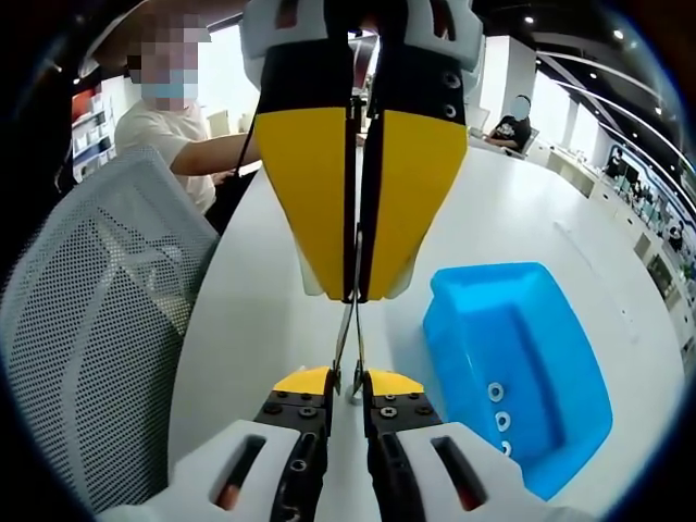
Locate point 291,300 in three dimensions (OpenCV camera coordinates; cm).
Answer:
(-4.9, 2.9, 18.6)

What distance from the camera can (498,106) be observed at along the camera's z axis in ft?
8.155

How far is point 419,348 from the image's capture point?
158 mm

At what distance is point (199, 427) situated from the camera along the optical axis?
0.336 feet

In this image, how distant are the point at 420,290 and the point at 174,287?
0.241 meters

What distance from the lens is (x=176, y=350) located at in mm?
164

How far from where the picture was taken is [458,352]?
0.114 meters

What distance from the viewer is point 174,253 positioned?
188 millimetres

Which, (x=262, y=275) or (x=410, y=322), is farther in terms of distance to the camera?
(x=262, y=275)

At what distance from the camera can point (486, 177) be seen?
42.2cm

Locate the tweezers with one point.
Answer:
(360, 335)

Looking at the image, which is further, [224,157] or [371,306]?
[224,157]

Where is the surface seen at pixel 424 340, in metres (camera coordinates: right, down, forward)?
(0.056, 0.057, 0.162)

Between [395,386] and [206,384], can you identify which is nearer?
[395,386]

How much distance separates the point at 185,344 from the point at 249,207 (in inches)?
8.23

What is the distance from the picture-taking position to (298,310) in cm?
18.0

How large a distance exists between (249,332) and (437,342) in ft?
0.456

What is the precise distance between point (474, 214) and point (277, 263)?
0.276m

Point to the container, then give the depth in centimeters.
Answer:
(544, 295), 14.4 centimeters
